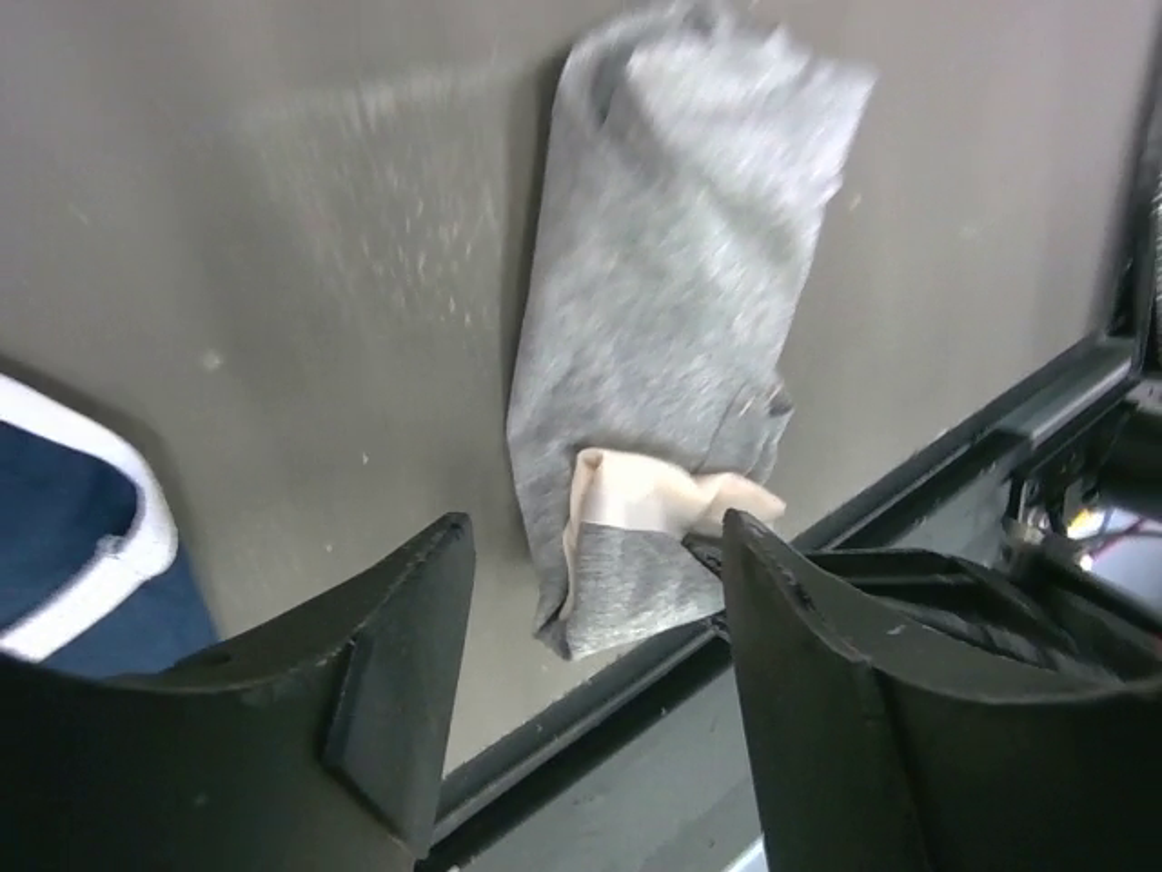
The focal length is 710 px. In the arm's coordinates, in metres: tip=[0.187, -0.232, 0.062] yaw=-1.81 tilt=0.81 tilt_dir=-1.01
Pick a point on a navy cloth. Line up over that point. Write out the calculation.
Navy cloth: pixel (66, 500)
Where the gripper would land: (487, 462)
Offset right in the picture ≈ -0.090 m
Offset up in the picture ≈ 0.013 m, ignoring height (the point only appears below the landing spot because of the viewpoint)
Picture right, in the arm's axes = (cos(yaw), sin(yaw)) = (cos(-1.81), sin(-1.81)) = (-0.237, -0.972)
Picture up, in the arm's axes = (-sin(yaw), cos(yaw)) = (0.972, -0.237)
Move = offset right × picture right + offset up × picture up = -0.090 × (-0.237, -0.972) + 0.013 × (0.972, -0.237) = (0.034, 0.084) m
New position = tip + move = (0.187, -0.232) + (0.034, 0.084) = (0.221, -0.148) m
Length of the move = √(0.034² + 0.084²) = 0.091 m
Already lined up (within 0.02 m)? 0.091 ≥ 0.02, so no
